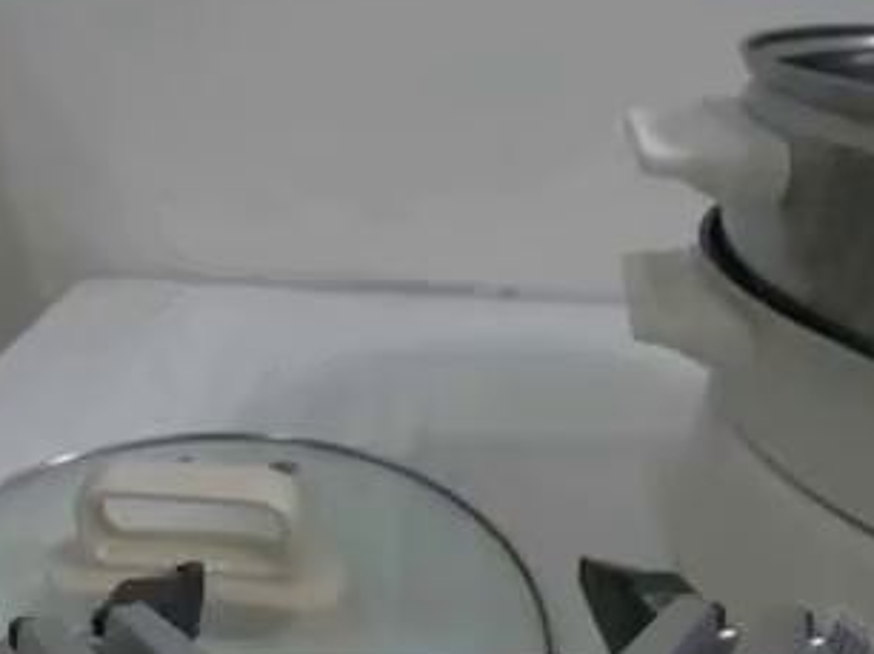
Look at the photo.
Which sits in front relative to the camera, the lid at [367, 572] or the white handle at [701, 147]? white handle
